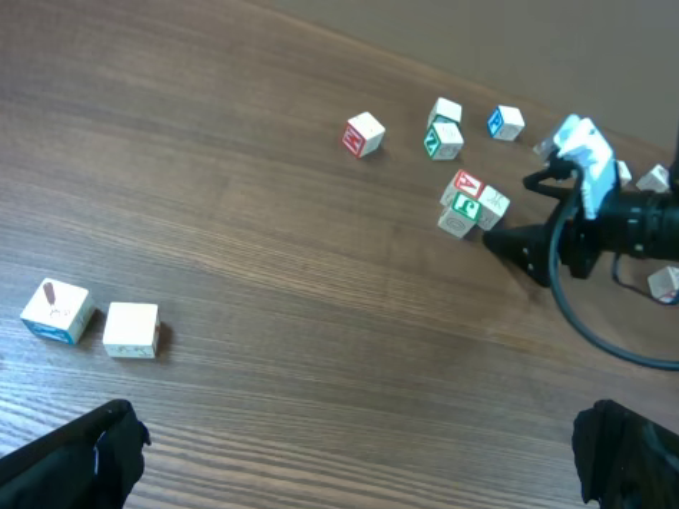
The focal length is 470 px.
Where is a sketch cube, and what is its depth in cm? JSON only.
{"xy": [444, 142], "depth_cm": 50.5}
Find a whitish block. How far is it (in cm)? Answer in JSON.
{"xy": [59, 308], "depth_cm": 30.1}
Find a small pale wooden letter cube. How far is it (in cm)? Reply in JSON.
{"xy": [460, 214], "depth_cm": 45.8}
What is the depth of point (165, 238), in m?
0.381
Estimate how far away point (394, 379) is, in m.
0.381
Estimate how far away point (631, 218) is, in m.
0.384
